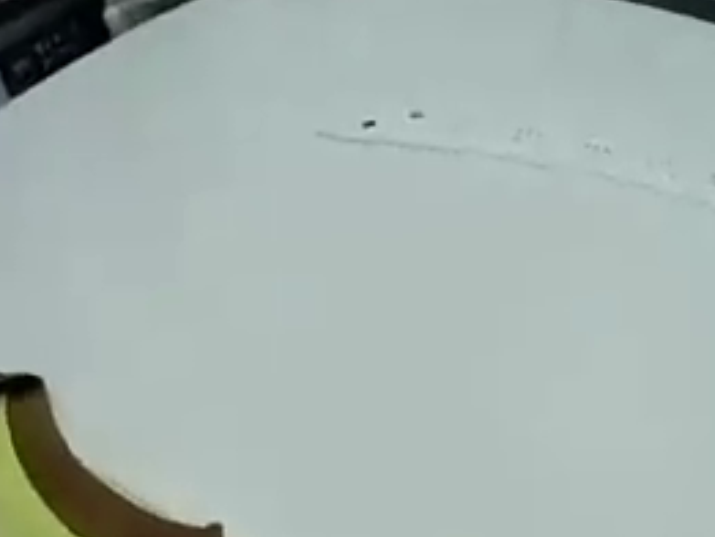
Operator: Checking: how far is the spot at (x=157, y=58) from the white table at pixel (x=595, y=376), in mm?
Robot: 570 millimetres
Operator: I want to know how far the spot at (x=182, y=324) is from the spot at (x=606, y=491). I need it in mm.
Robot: 174 millimetres
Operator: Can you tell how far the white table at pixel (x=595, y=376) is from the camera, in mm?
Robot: 197 millimetres
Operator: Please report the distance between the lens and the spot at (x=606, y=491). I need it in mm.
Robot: 160 millimetres
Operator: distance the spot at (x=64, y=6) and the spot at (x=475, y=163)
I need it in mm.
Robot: 2120 millimetres
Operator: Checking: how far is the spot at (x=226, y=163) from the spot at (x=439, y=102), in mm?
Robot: 157 millimetres
